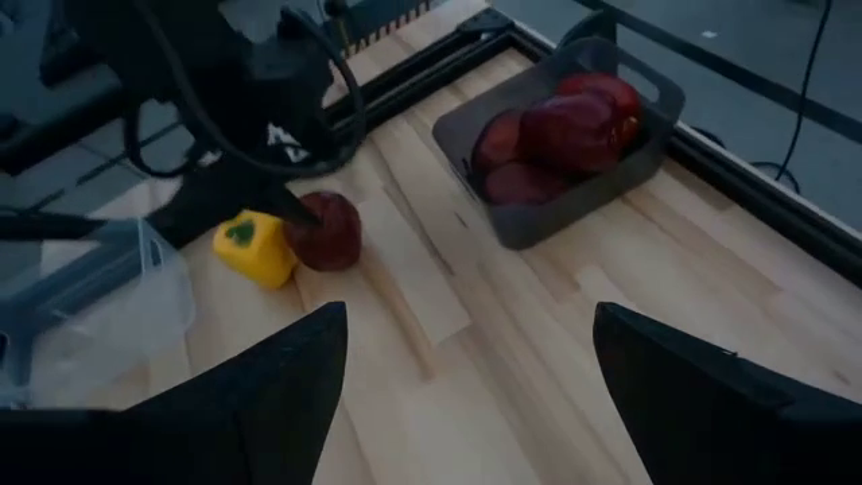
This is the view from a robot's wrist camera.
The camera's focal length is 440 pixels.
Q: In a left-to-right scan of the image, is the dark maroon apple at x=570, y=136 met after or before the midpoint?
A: after
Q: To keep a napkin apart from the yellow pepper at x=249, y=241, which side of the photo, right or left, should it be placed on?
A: right
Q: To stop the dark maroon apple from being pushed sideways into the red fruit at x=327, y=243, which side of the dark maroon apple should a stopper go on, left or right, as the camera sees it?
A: left
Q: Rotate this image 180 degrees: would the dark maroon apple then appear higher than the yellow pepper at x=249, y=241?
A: no
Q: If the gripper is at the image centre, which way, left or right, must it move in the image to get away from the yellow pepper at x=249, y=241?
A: right
